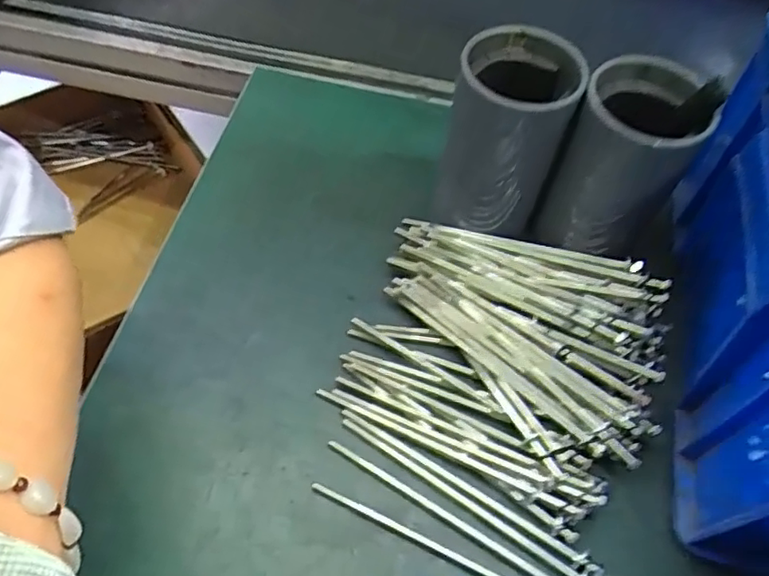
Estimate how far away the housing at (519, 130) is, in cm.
40.9
